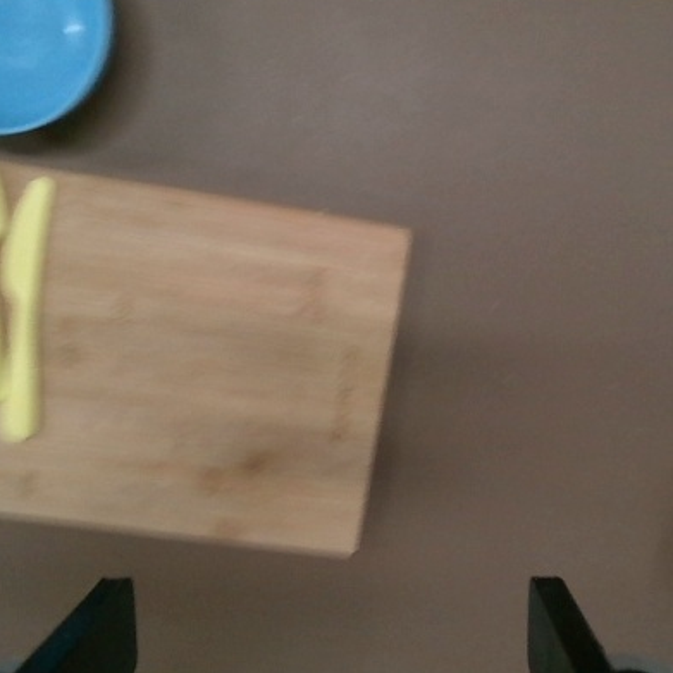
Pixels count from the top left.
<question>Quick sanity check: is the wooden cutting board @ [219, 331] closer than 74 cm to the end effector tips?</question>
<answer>yep</answer>
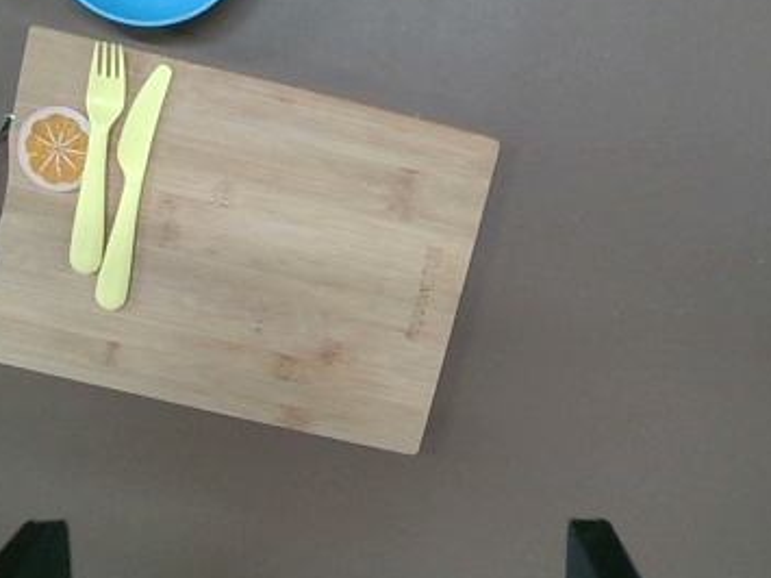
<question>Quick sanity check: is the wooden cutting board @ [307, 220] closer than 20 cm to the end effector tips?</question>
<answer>nope</answer>
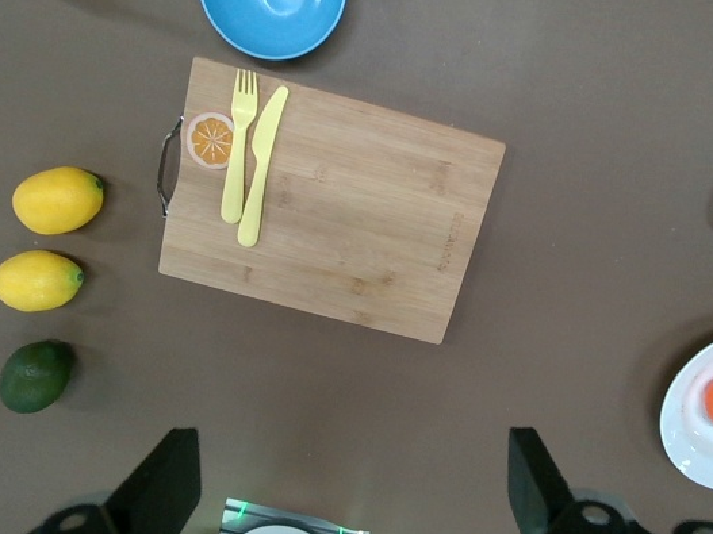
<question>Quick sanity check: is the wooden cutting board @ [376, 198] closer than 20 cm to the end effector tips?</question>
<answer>nope</answer>
